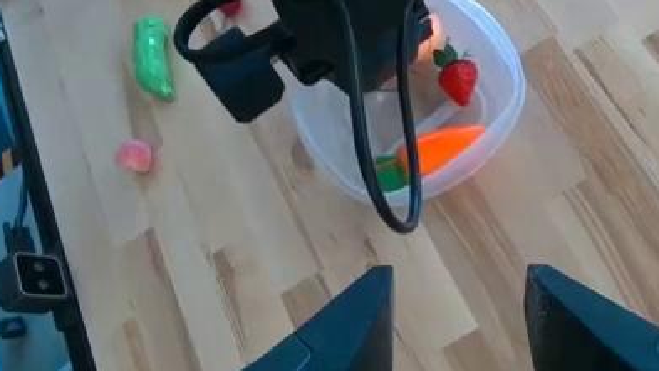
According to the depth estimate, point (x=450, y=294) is 40.6 centimeters from the camera.
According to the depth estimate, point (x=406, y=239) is 43.1 centimeters from the camera.
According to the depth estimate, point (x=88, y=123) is 59.2 centimeters from the camera.
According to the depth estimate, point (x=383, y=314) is 8.5 centimeters from the camera.
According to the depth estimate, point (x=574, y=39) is 42.5 centimeters from the camera.
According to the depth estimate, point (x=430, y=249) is 42.2 centimeters from the camera.
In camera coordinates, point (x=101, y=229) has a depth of 54.8 centimeters.
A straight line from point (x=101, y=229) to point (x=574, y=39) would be 46.1 centimeters long.
